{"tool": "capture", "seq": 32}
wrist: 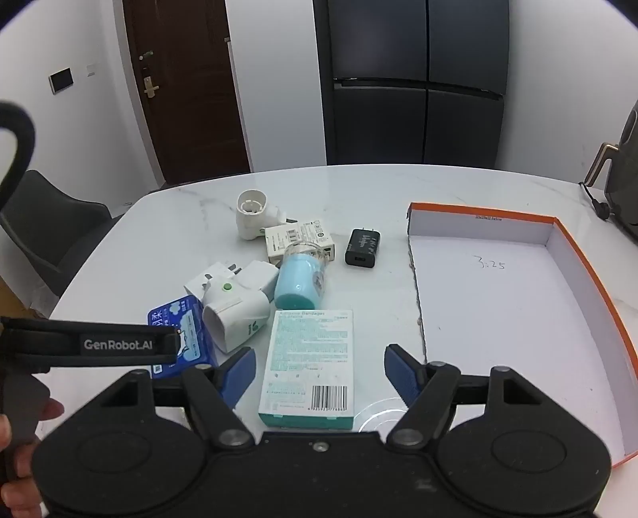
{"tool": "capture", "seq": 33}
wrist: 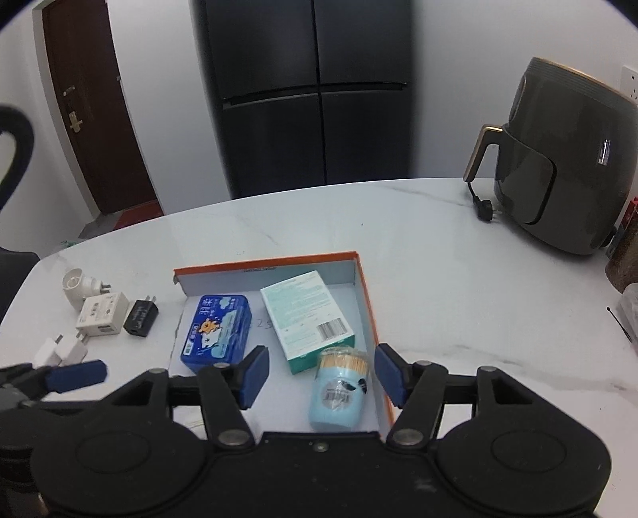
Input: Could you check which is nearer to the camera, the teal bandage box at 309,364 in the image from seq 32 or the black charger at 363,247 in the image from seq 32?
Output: The teal bandage box.
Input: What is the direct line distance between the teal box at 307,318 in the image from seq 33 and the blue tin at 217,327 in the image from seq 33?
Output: Around 94 mm.
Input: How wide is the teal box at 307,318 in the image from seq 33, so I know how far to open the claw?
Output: Around 68 mm.
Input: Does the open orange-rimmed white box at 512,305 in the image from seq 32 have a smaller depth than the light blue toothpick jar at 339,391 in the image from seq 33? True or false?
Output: False.
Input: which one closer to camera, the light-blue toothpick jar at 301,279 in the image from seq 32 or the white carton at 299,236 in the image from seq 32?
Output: The light-blue toothpick jar.
